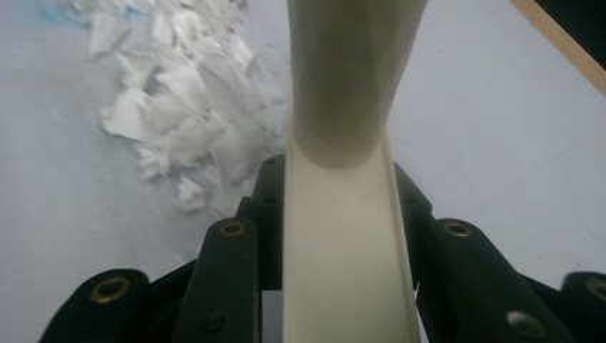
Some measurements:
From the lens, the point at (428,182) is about 0.194 m away.
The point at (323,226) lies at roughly 0.077 m from the camera.
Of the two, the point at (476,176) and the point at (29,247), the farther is the point at (476,176).
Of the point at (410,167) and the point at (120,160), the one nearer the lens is the point at (120,160).
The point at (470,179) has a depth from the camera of 0.205 m.
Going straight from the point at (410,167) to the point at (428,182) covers 0.014 m.
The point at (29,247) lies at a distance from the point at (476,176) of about 0.244 m.
